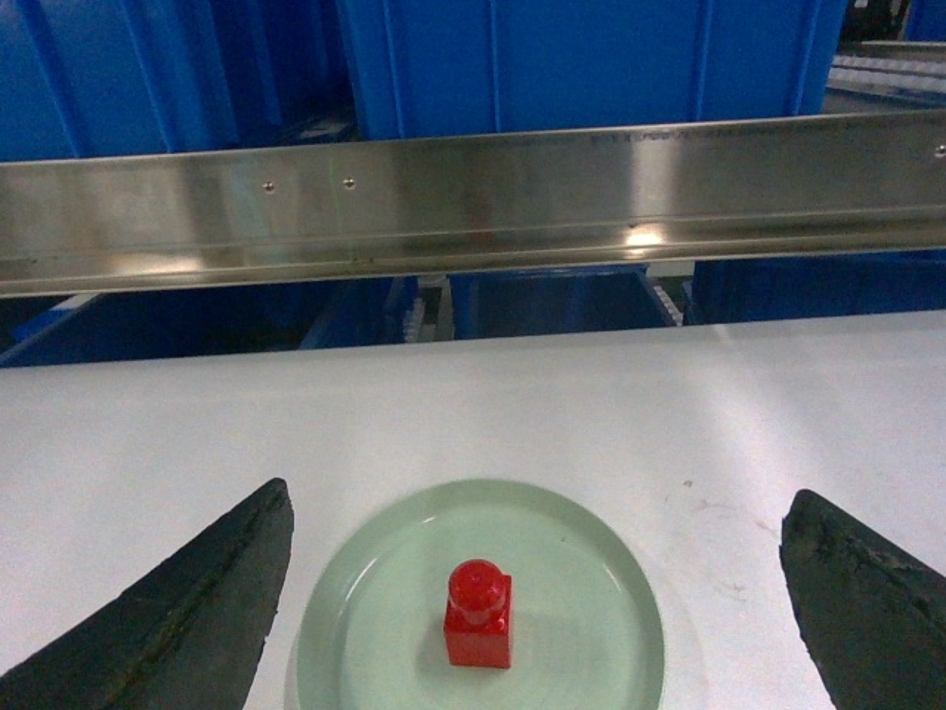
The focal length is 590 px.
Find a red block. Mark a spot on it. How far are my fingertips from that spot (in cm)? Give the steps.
Where the fingertips would meet: at (533, 502), depth ~ 10.1 cm
Red block: at (476, 613), depth ~ 27.1 cm
Forward = object depth - fingertip depth = 27.1 - 10.1 = 17.0 cm
Right of the fingertips ~ -1.1 cm
Down from the fingertips ~ 9.0 cm
Distance = sqrt(forward**2 + right**2 + down**2) = sqrt(17.0**2 + (-1.1)**2 + 9.0**2) = 19.3 cm
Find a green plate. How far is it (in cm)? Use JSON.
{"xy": [591, 592], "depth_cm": 32.4}
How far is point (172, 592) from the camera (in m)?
0.072
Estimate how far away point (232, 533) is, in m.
0.083
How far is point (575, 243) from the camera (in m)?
0.444
